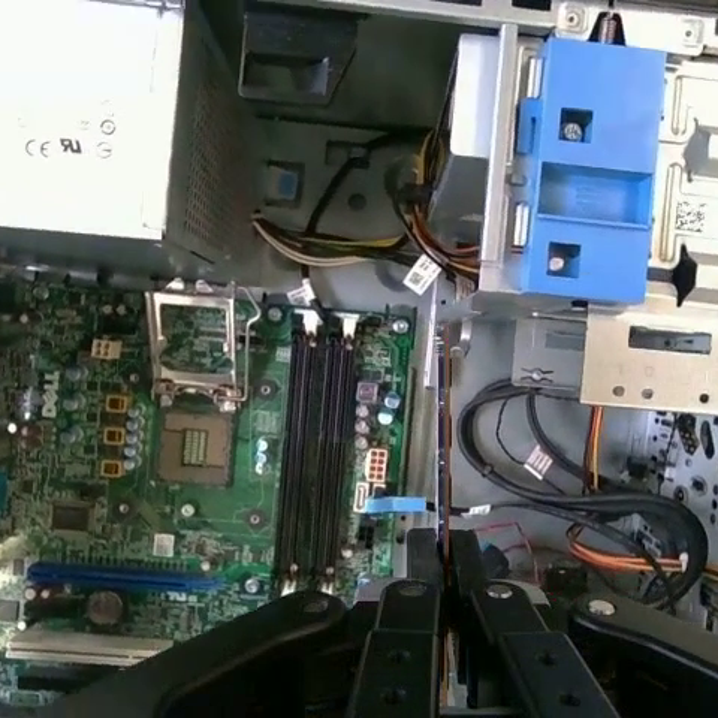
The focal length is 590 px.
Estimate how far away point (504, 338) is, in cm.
35.5
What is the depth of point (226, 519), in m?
0.340
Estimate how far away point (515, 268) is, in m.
0.196
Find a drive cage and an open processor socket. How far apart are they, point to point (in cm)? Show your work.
Drive cage: pixel (703, 383), depth ≈ 20.1 cm
Open processor socket: pixel (195, 440), depth ≈ 33.7 cm
Difference in the image plane ≈ 22.4 cm
Depth difference = 33.7 − 20.1 = 13.6 cm
Distance = √(difference in the image plane² + depth difference²) = √(22.4² + 13.6²) = 26.2 cm
